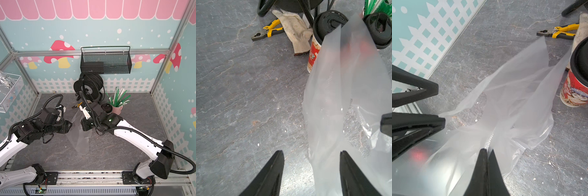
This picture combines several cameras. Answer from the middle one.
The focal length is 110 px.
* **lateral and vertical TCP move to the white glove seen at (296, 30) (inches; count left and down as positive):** [+2.0, -4.2]
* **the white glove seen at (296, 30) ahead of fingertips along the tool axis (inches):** 15.6
